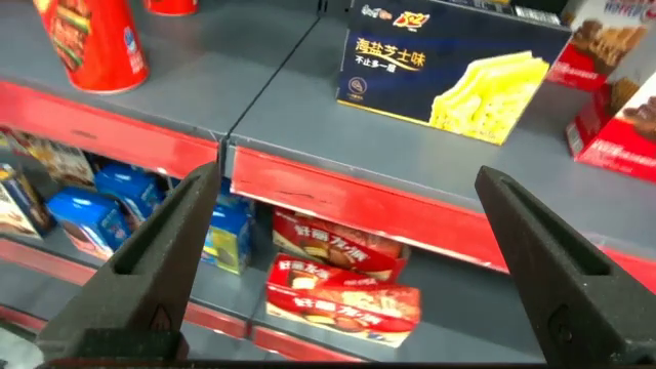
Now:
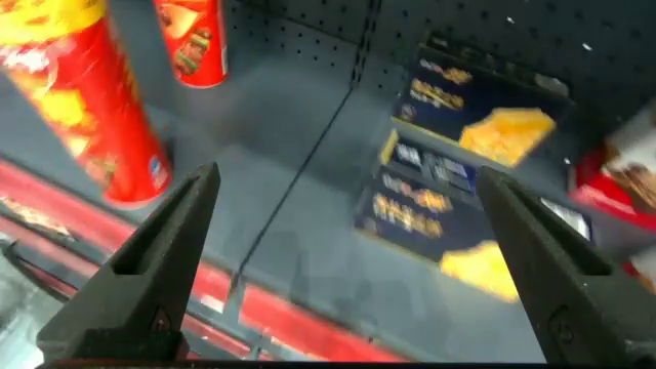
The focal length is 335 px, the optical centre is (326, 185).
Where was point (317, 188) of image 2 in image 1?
[297, 79]
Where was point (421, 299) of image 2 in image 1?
[414, 153]
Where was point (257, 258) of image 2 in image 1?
[243, 128]
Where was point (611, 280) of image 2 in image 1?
on the gripper
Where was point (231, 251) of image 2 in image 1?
[216, 124]
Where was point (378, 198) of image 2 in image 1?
[358, 45]
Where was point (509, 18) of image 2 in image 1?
out of view
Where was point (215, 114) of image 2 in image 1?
[189, 34]
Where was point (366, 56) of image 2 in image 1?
out of view
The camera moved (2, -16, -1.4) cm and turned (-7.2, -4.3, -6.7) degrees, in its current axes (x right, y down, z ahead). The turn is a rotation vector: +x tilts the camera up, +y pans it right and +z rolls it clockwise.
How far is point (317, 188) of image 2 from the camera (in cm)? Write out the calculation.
In image 1: (297, 79)
Lens distortion: small
Corrected for the turn = (297, 79) rotated by (7.2, 4.3, 6.7) degrees = (337, 30)
Parallax in y = 30 - 188 = -158 px
Pixels from centre = 30 - 185 = -155 px
Depth = (focal length × move down - pixels from centre × move ahead) / parallax = (335 × (-16) - (-155) × (-1.4)) / (-158) = (-5360 - 217) / (-158) = -5577 / (-158) = 35.3 cm
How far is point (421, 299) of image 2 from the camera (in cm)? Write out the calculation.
In image 1: (414, 153)
Lens distortion: small
Corrected for the turn = (414, 153) rotated by (7.2, 4.3, 6.7) degrees = (449, 121)
Parallax in y = 121 - 299 = -178 px
Pixels from centre = 121 - 185 = -64 px
Depth = (focal length × move down - pixels from centre × move ahead) / parallax = (335 × (-16) - (-64) × (-1.4)) / (-178) = (-5360 - 89.6) / (-178) = -5449.6 / (-178) = 30.6 cm
